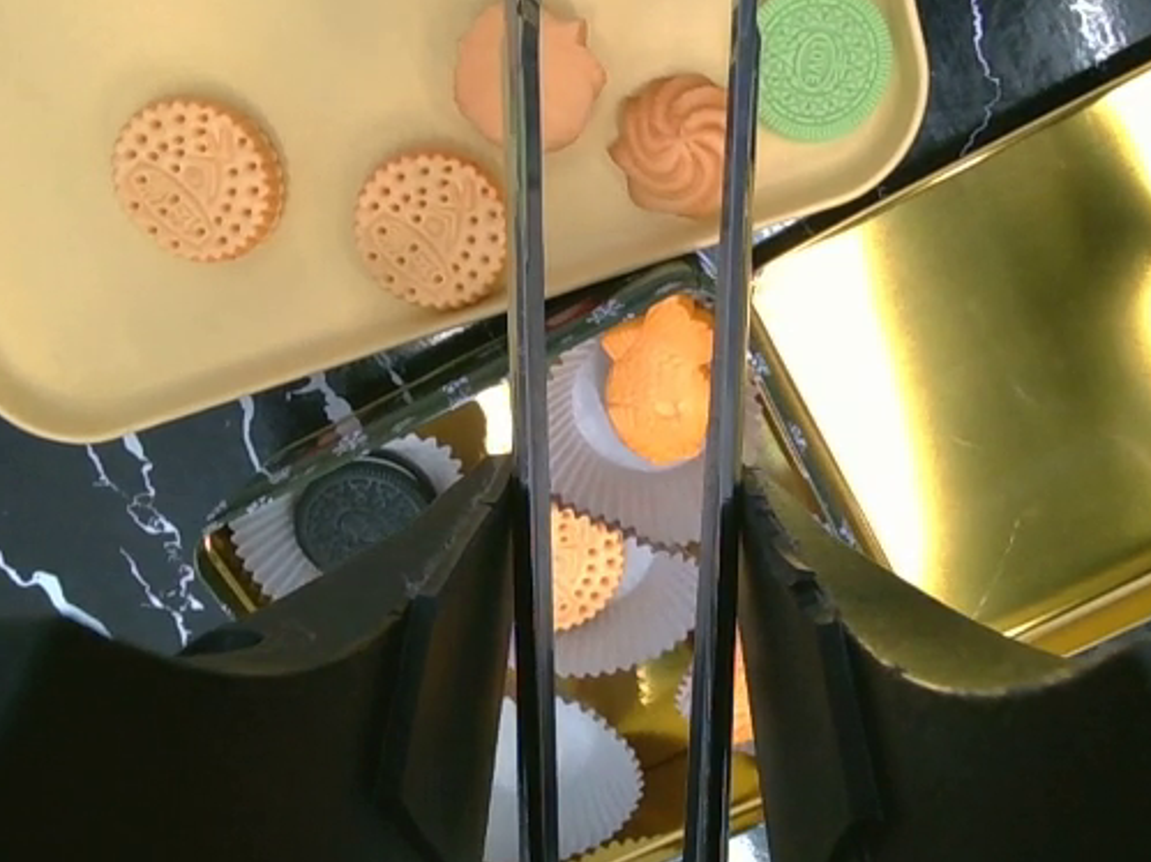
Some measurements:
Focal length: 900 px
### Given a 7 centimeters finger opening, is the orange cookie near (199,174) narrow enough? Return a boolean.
true

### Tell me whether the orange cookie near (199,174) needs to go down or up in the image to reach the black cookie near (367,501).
down

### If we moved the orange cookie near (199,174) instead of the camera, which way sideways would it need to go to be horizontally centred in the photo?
right

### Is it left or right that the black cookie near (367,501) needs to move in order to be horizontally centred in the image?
right

